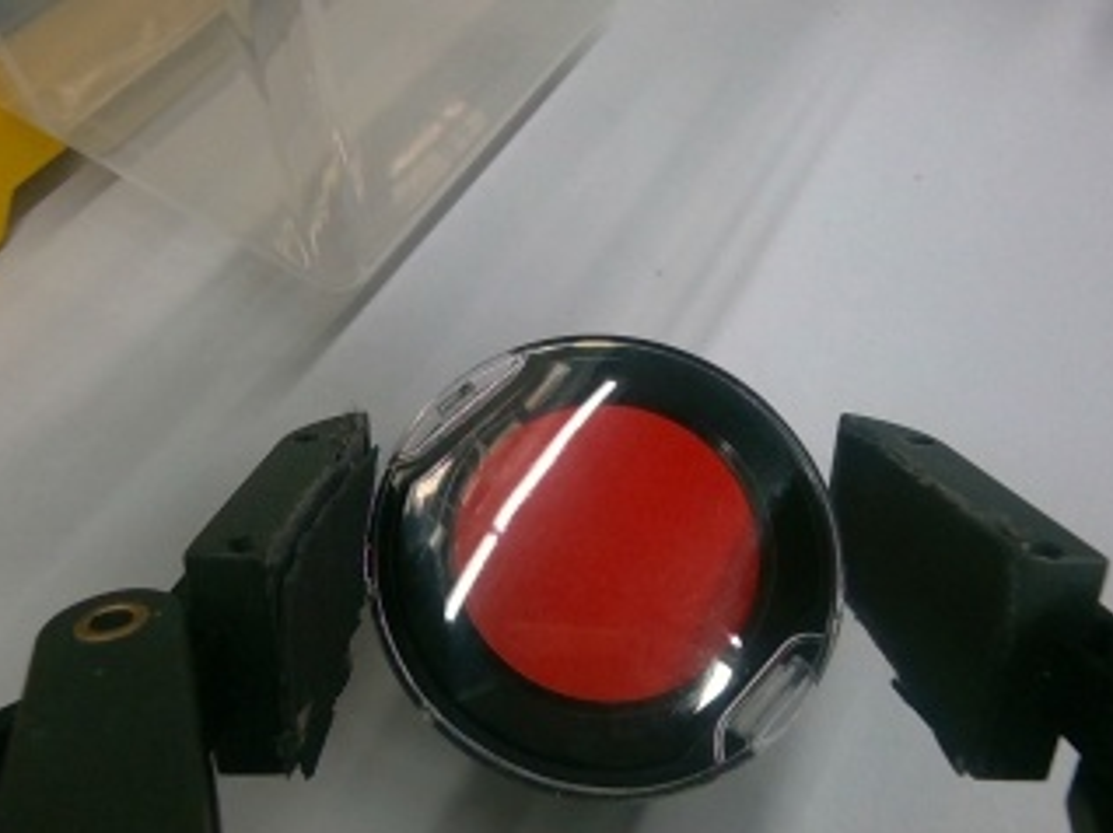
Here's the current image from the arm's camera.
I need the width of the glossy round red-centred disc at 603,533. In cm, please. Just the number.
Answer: 3.5
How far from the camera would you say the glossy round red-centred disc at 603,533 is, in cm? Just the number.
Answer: 8.7
